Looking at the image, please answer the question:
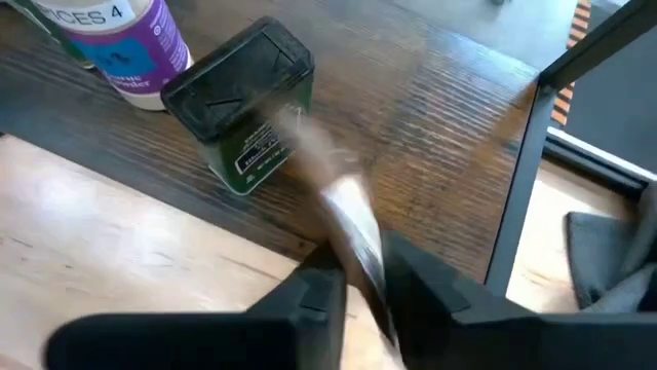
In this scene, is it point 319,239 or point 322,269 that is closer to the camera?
point 322,269

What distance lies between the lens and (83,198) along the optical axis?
0.292 metres

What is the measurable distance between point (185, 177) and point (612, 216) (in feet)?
1.347

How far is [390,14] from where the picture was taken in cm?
24.2

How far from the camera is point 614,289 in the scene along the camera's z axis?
0.297 meters

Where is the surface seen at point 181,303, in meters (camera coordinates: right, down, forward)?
(-0.129, 0.100, 0.278)

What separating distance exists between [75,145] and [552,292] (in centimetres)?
40.7

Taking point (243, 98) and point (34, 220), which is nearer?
point (243, 98)

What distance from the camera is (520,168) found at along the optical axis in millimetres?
222

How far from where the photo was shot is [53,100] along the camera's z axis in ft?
0.653

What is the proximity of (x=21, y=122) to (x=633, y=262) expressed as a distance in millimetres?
498

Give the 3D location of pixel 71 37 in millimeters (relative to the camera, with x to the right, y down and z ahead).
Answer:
(-116, -66, 145)

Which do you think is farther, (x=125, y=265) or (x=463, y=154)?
(x=125, y=265)

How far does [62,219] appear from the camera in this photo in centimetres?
28.5

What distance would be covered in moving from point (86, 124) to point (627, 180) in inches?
18.99

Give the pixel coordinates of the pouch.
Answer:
(344, 217)

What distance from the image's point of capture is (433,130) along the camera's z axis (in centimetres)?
22.2

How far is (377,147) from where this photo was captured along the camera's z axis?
21.4cm
